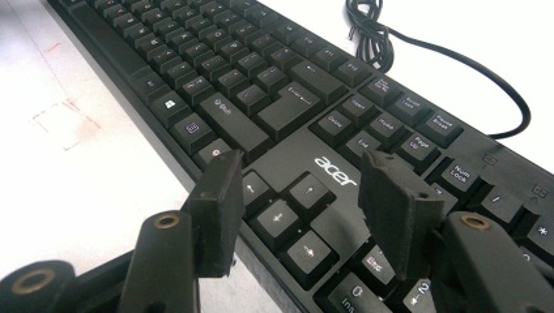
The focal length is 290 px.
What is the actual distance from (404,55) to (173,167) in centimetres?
18.6

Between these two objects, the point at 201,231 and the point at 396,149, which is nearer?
the point at 201,231

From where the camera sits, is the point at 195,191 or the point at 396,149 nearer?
the point at 195,191

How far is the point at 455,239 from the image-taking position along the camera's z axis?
62mm

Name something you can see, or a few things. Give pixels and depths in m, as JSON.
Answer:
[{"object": "arrow keys", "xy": [284, 215], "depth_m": 0.122}]

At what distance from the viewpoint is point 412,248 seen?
0.237ft

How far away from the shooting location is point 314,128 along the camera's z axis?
152mm

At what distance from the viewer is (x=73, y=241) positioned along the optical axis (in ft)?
0.442

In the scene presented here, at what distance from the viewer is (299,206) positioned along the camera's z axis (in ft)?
0.410

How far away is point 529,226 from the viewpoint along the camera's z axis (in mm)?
117

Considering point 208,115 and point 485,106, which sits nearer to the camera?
point 208,115

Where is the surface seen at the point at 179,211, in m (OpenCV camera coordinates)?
(-0.024, 0.014, 0.071)

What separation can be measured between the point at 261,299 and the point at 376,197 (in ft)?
0.227

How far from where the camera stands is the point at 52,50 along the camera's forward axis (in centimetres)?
22.4

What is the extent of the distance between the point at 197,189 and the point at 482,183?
128 mm

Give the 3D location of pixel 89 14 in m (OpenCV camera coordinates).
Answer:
(-0.147, -0.111, 0.222)

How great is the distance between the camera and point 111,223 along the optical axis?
5.52 inches

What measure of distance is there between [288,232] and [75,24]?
0.775ft
